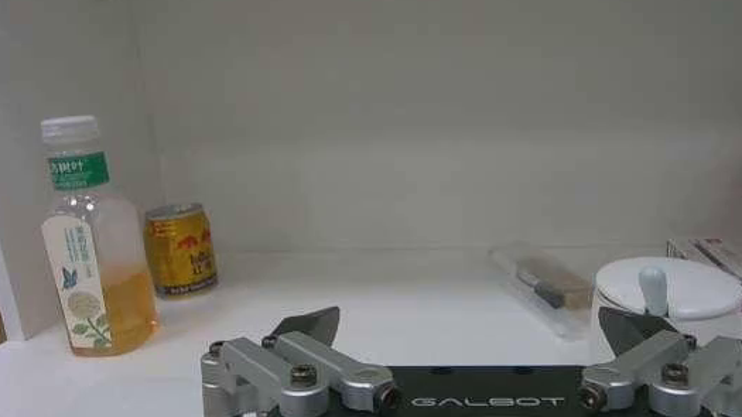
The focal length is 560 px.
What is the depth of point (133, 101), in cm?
66.9
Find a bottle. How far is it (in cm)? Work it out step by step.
Pixel: (88, 239)
Edges: (67, 118), (117, 353)
Span in the image = sqrt((117 - 67)^2 + (353 - 118)^2) = 240 px
True span: about 20.2 cm
Depth = focal length * true span / span in the image = 560 * 20.2 / 240 = 47.1 cm
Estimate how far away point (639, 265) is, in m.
0.364
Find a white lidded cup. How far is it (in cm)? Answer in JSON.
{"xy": [666, 298], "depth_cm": 29.6}
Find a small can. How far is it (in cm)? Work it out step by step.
Pixel: (181, 250)
Edges: (172, 205), (186, 294)
Span in the image = sqrt((186 - 172)^2 + (294 - 205)^2) = 90 px
True span: about 9.7 cm
Depth = focal length * true span / span in the image = 560 * 9.7 / 90 = 60.4 cm
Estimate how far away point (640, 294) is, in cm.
32.1
